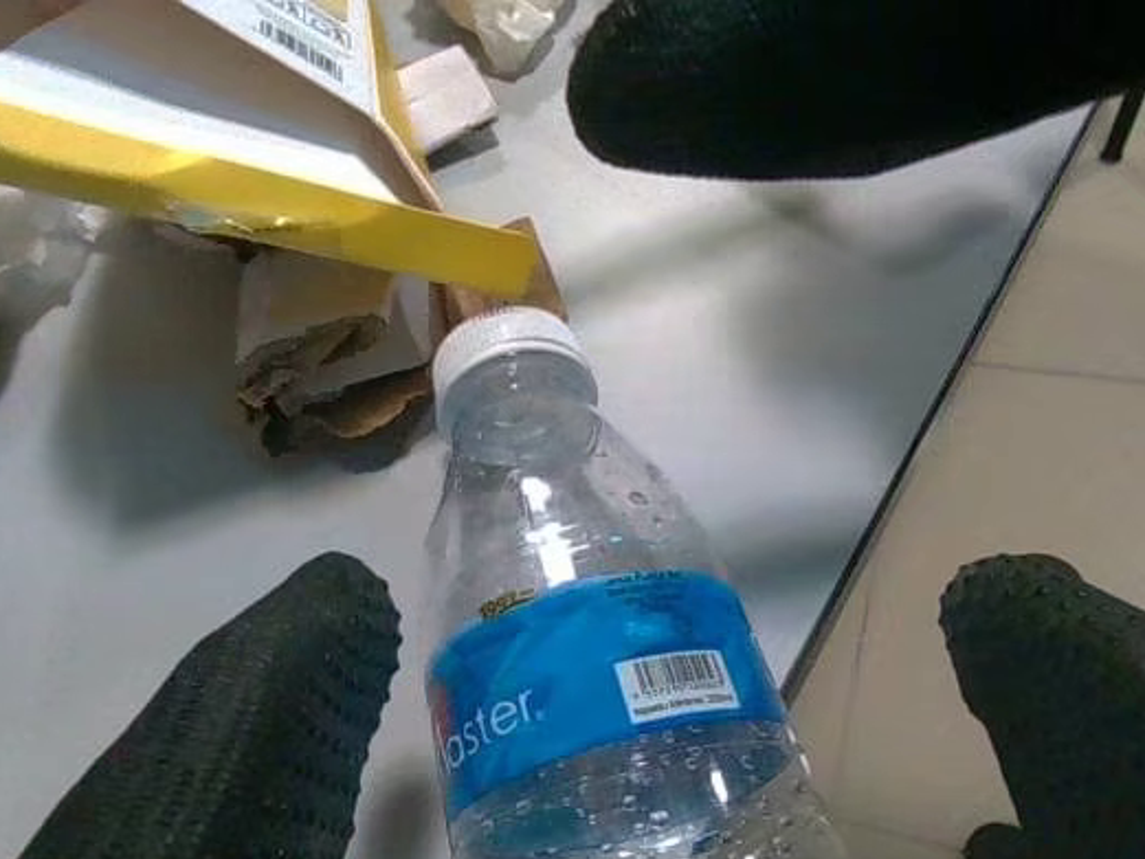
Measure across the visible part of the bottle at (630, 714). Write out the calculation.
Real span ≈ 4.4 cm
Opposite edges: (444, 793), (764, 658)
Span in pixels = √((764 - 444)² + (793 - 658)²) = 347 px
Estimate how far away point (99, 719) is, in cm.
16.3
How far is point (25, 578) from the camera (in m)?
0.18
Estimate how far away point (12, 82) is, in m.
0.13
